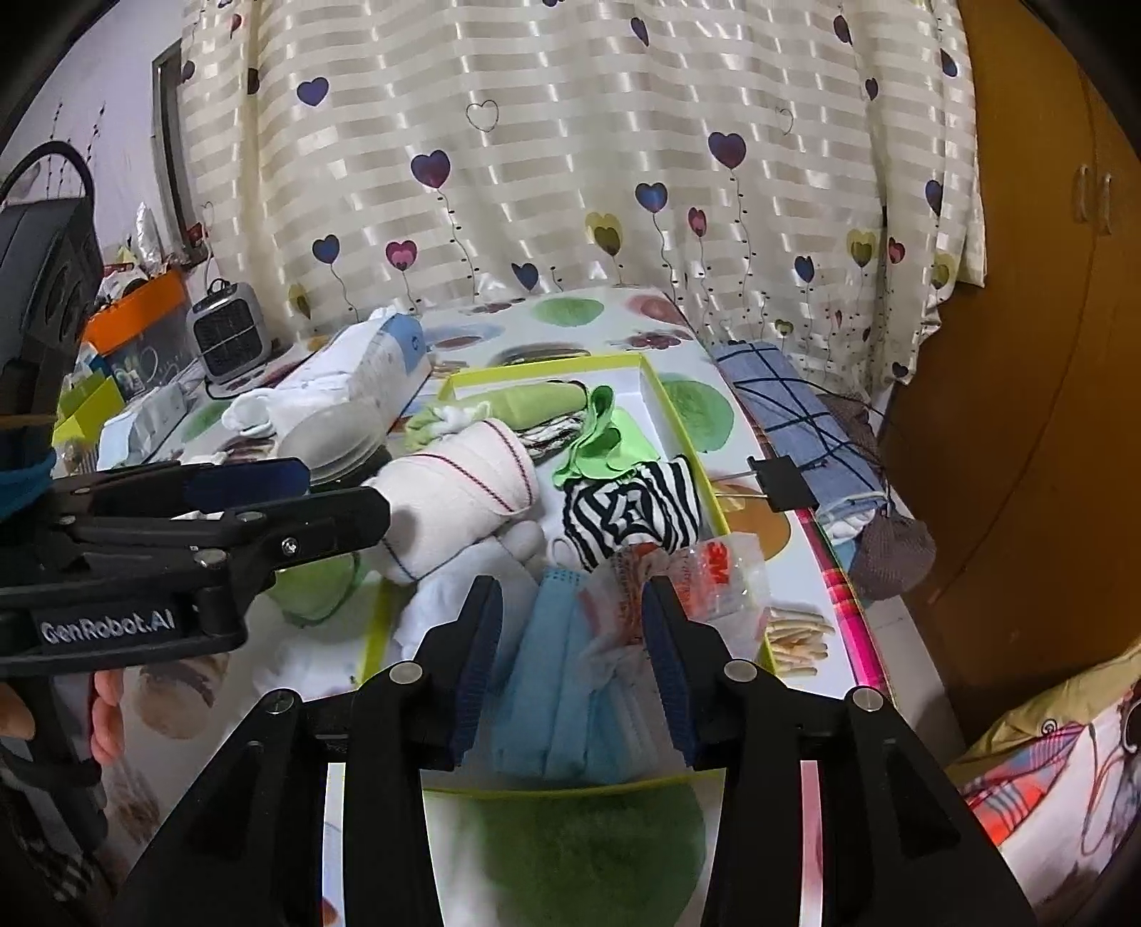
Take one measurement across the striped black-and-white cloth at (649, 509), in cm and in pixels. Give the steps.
Physical span ~ 6.9 cm
Edges: (563, 528), (698, 499)
Span in pixels = sqrt((698 - 563)**2 + (528 - 499)**2) = 138 px
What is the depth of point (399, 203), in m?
0.534
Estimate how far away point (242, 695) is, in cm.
16.2
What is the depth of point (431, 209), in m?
0.560
